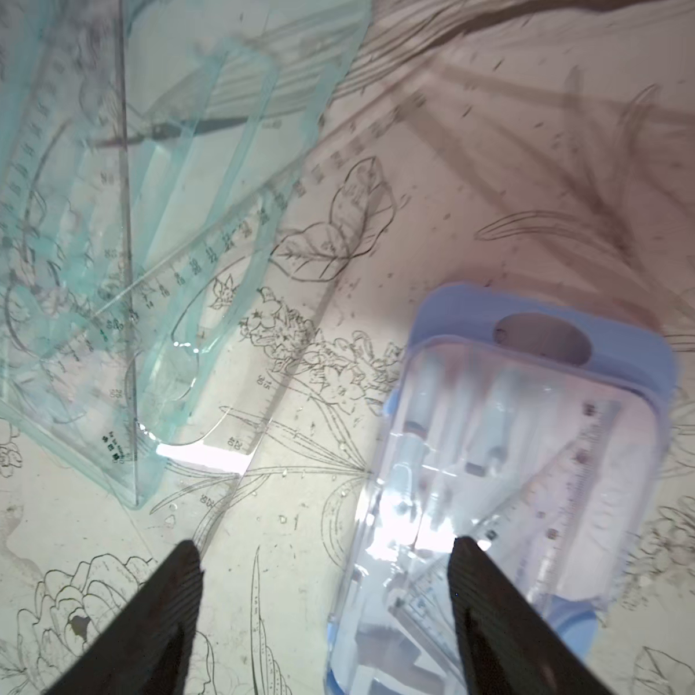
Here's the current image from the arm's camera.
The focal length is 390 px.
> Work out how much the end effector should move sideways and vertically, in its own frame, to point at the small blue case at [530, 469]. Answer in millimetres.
right 86mm, down 31mm
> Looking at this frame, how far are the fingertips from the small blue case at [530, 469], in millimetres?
about 111mm
